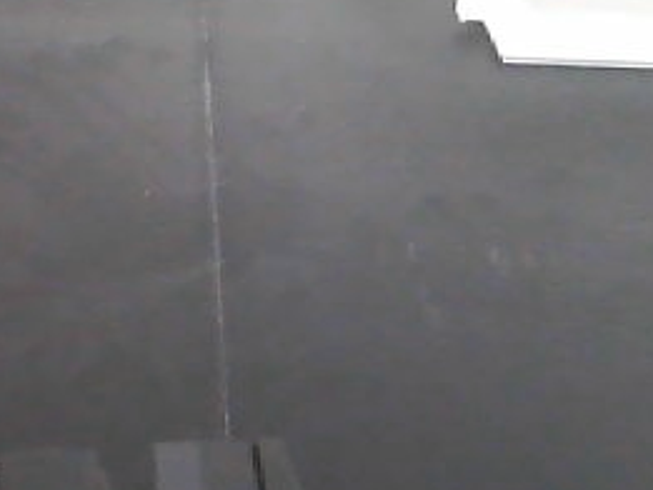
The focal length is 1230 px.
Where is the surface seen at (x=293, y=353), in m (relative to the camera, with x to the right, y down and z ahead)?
(-0.010, 0.034, 0.388)

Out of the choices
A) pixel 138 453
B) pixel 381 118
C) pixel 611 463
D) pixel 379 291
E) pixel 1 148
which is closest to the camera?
pixel 138 453

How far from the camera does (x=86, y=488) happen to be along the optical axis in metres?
0.10

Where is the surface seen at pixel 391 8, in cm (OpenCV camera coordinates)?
(3.2, -12.0, 63.6)

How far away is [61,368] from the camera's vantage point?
14.45 inches

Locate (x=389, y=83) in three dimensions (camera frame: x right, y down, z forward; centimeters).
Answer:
(2.8, -7.2, 56.1)

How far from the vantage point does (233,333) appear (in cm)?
39.3

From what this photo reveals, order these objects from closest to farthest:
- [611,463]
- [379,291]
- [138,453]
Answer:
[138,453], [611,463], [379,291]

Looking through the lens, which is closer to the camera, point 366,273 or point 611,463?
point 611,463

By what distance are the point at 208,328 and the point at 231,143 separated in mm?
126

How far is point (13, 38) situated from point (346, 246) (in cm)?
21.7

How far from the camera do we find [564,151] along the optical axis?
52.4 cm

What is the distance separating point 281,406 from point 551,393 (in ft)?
0.27

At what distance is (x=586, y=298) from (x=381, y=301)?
7.0 cm

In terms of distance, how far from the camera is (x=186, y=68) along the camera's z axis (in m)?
0.56

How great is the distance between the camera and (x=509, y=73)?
58.5 cm

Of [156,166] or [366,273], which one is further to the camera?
[156,166]

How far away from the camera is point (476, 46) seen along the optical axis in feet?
1.99

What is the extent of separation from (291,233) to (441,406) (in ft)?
0.32

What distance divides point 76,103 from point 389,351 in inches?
7.74

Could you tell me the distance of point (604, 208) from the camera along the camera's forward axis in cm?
49.0

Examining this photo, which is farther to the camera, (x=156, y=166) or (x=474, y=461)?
(x=156, y=166)

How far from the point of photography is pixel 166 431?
351 mm
